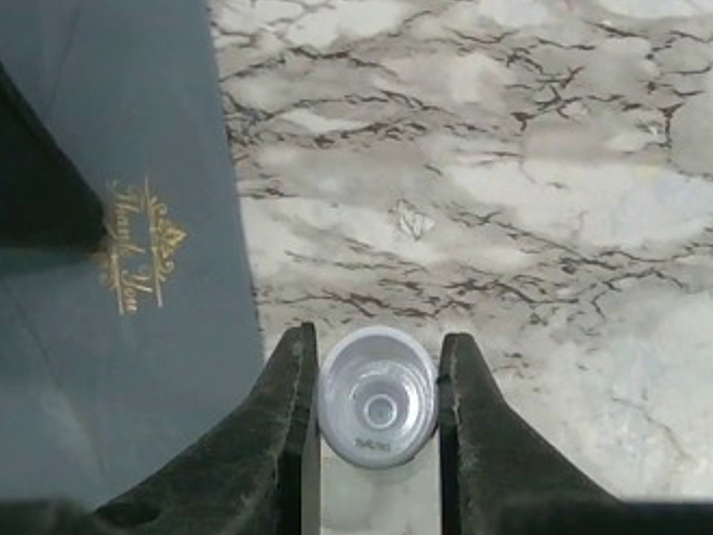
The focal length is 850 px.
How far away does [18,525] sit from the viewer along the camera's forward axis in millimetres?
35

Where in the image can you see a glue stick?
(378, 397)

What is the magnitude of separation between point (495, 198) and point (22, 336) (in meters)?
0.12

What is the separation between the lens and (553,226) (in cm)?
22.2

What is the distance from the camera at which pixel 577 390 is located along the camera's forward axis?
0.21m

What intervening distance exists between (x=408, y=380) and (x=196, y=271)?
0.362 ft

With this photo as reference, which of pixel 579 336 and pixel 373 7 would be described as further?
pixel 373 7

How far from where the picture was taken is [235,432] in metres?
0.10

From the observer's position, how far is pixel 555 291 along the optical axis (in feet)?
0.71

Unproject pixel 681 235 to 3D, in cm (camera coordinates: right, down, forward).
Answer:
(8.7, -0.9, 22.1)

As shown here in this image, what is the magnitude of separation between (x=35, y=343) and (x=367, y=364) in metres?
0.12

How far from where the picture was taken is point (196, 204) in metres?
0.22

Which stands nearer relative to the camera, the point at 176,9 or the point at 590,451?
the point at 590,451

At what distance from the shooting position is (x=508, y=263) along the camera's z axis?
22.0 cm

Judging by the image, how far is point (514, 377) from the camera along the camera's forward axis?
211mm

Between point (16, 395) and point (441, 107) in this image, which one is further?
point (441, 107)

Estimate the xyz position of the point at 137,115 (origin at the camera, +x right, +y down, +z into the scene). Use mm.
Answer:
(-58, -41, 231)

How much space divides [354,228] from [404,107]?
0.04m
